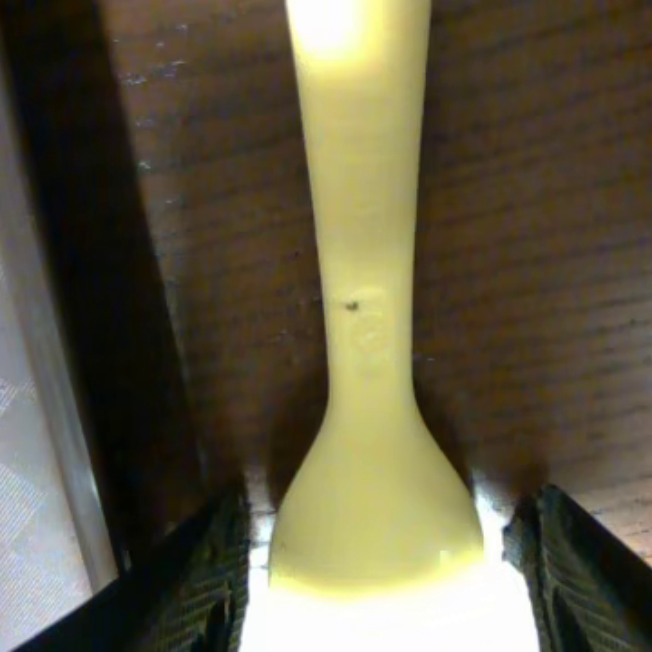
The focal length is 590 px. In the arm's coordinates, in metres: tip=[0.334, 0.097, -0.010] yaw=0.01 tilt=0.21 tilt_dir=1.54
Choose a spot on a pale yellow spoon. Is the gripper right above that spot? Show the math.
Pale yellow spoon: at (375, 527)
Spot straight below the gripper: (375, 539)
Gap right in the picture ~ 0.000 m
Gap up in the picture ~ 0.007 m
Picture right, in the arm's axes = (cos(yaw), sin(yaw)) = (cos(0.01), sin(0.01)) = (1.000, 0.010)
Picture up, in the arm's axes = (-sin(yaw), cos(yaw)) = (-0.010, 1.000)
Move = gap right * picture right + gap up * picture up = 0.000 * (1.000, 0.010) + 0.007 * (-0.010, 1.000) = (0.000, 0.007) m
Goal = tip + move = (0.334, 0.097) + (0.000, 0.007) = (0.334, 0.104) m
Length of the move = sqrt(0.000**2 + 0.007**2) = 0.007 m
Lined up (within 0.02 m)? 0.007 < 0.02, so yes
